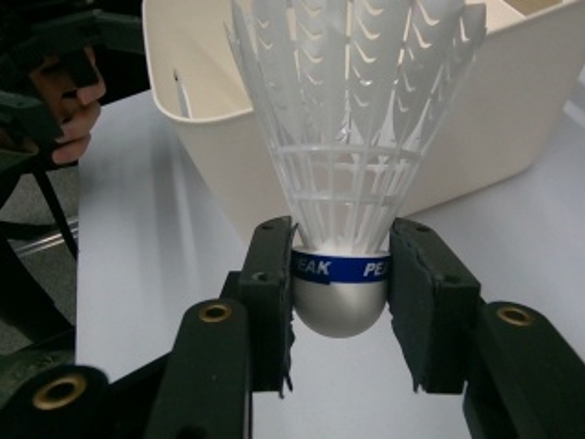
Query: Is the spot at pixel [234, 222] more distant from the camera than 10 cm? Yes or no?
Result: yes
Query: From the camera, how far is the spot at pixel [353, 342]? (in centimeters) Number only.
Result: 25.9
Query: Is the spot at pixel [300, 207] in excess of 10 cm from the lens? Yes or no?
Result: no
